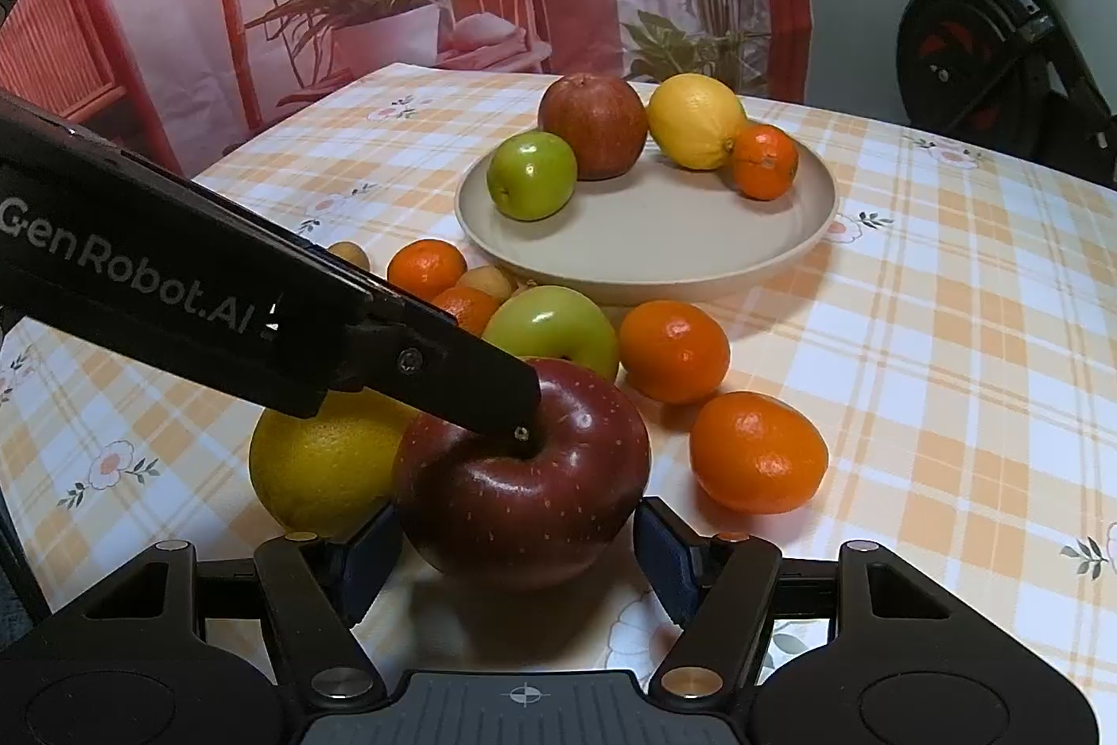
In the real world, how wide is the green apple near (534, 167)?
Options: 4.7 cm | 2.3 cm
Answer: 4.7 cm
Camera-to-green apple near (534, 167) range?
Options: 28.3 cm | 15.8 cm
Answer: 28.3 cm
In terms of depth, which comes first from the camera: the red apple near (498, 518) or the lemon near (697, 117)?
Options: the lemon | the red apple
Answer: the red apple
